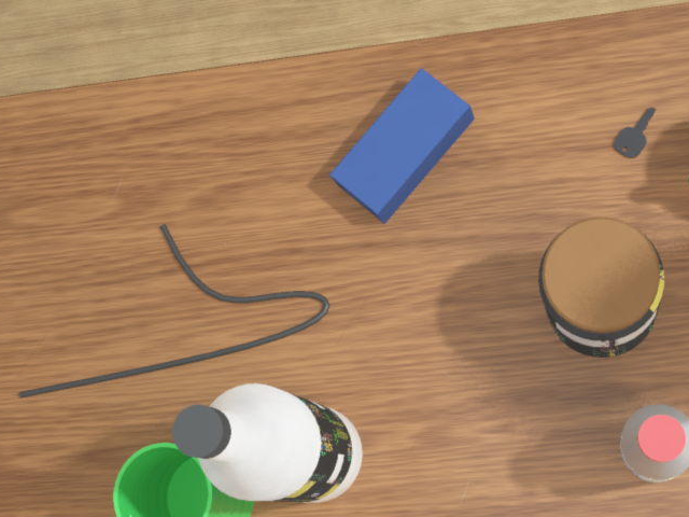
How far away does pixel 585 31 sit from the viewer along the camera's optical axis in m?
1.03

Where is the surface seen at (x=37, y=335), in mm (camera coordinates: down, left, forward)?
(65, 261, 1077)

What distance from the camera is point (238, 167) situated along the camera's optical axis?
1.07 metres

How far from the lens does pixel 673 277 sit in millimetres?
979

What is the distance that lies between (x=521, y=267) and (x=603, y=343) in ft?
0.44

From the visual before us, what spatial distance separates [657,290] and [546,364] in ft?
0.52

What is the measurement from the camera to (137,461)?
93.2cm

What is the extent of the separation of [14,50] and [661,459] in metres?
1.35

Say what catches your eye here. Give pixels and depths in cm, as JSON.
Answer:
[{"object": "key", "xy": [633, 137], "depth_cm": 100.3}, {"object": "bottle", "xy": [658, 443], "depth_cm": 81.9}, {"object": "jar", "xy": [601, 287], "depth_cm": 85.7}]

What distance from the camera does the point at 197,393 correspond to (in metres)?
1.04

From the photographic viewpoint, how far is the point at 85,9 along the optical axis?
6.141 feet

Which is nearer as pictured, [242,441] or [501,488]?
[242,441]

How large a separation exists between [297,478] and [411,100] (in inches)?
13.29

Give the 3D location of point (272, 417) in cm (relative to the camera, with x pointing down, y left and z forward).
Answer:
(10.0, 4.5, 80.1)

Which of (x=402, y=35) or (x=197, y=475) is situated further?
(x=402, y=35)

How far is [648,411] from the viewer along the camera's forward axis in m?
0.86

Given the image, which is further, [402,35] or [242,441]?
[402,35]

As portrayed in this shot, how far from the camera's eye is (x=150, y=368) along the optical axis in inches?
41.13
